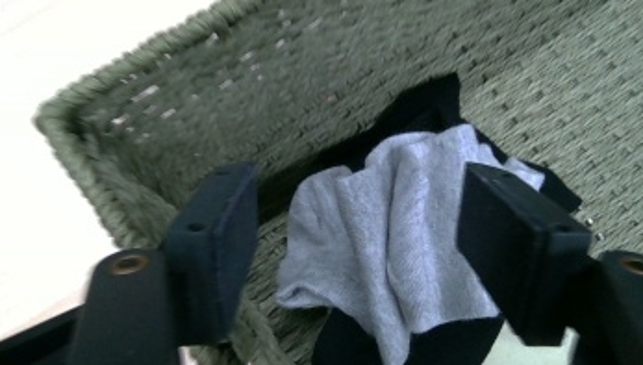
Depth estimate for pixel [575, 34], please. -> approx. 9.8 inches
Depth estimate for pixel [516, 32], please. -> approx. 9.7 inches
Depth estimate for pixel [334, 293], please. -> approx. 6.6 inches
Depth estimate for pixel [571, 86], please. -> approx. 9.6 inches
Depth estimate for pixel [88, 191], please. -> approx. 4.2 inches
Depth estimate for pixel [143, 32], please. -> approx. 9.5 inches
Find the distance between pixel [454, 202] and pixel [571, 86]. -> approx. 5.4 inches
